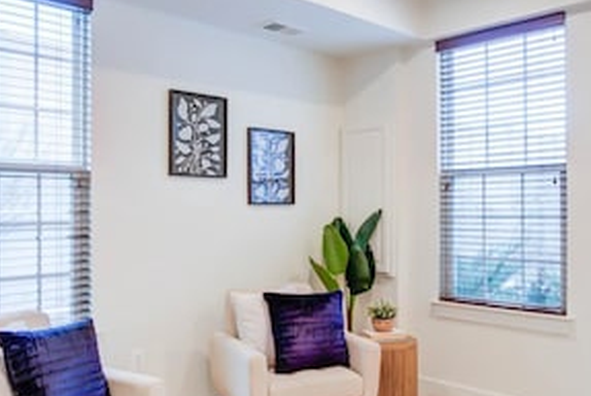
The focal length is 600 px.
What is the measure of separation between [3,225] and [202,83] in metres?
1.43

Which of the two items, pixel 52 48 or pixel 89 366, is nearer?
pixel 89 366

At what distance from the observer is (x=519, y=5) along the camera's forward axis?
11.7 feet

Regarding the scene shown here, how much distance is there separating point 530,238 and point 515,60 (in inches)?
43.6

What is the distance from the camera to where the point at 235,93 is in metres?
4.02

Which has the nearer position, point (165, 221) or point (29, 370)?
point (29, 370)

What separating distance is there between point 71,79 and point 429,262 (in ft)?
8.25

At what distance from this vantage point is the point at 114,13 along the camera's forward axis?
3501mm

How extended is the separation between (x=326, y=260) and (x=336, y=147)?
96cm

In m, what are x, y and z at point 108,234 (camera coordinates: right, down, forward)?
(-1.02, 0.21, 3.43)

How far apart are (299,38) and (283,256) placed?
150 centimetres

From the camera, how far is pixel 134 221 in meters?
3.54

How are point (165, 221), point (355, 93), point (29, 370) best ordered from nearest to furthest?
point (29, 370) < point (165, 221) < point (355, 93)

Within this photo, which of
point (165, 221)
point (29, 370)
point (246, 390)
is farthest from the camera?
point (165, 221)

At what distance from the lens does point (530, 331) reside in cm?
356

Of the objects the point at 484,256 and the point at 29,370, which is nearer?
the point at 29,370

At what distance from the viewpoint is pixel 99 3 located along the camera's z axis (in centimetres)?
346

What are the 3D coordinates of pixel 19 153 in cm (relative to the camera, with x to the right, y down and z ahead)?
(-137, -21, 317)

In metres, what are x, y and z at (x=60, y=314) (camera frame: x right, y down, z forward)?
(-1.23, 0.63, 3.30)

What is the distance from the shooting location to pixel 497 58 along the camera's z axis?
151 inches

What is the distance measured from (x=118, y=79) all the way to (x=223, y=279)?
1356mm

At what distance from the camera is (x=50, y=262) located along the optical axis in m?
3.25

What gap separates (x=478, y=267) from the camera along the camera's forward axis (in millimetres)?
3892
